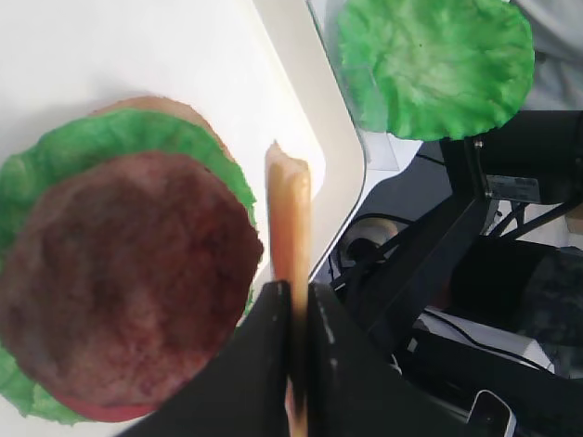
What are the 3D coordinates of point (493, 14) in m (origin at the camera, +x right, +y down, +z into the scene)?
(0.103, -0.104, 0.229)

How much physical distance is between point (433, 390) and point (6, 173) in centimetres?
50.8

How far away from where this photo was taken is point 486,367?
0.49 meters

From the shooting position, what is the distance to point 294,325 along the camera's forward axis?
10.4cm

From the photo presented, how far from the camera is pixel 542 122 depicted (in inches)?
16.67

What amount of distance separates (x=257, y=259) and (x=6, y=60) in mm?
112

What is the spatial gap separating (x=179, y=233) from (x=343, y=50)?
0.541ft

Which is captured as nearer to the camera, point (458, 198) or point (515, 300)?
point (458, 198)

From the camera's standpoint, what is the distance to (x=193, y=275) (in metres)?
0.17

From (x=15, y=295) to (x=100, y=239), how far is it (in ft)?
0.09

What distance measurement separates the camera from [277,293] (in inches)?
4.27

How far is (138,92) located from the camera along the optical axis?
18.4 cm

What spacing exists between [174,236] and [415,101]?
19.8 centimetres

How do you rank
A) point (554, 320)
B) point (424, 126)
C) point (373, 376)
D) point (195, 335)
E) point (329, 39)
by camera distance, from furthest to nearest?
point (554, 320) → point (424, 126) → point (329, 39) → point (195, 335) → point (373, 376)

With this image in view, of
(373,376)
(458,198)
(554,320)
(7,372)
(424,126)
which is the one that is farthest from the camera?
(554,320)

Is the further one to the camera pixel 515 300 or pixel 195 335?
pixel 515 300

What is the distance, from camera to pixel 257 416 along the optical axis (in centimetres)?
6.4

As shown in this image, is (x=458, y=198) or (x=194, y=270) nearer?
(x=194, y=270)

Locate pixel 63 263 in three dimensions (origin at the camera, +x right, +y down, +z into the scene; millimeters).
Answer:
(-65, 13, 132)

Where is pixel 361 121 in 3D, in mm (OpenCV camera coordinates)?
(45, -63, 290)

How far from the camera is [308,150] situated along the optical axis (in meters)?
0.27

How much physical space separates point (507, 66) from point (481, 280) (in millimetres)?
862

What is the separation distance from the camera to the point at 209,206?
16.4 centimetres
